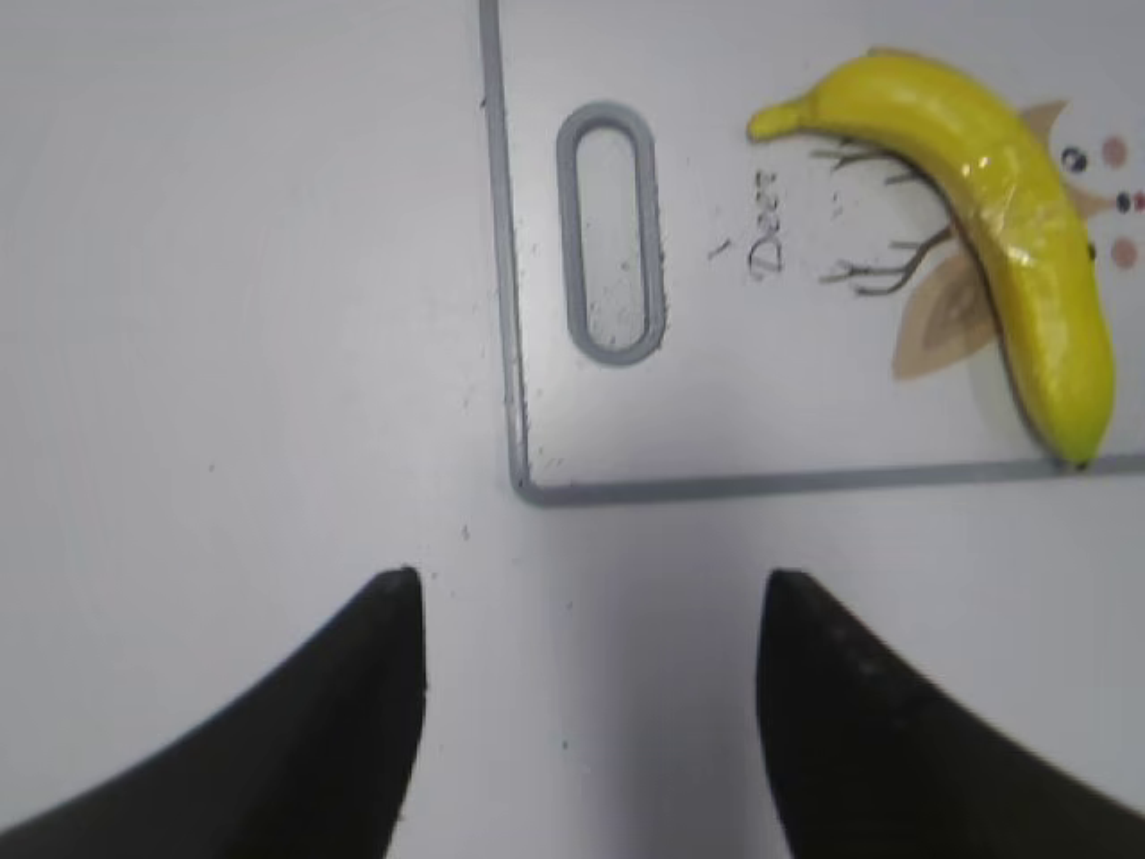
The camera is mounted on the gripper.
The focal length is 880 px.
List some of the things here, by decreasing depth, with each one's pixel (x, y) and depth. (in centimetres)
1. white cutting board: [764, 367]; 35.6 cm
2. yellow banana: [1008, 199]; 32.0 cm

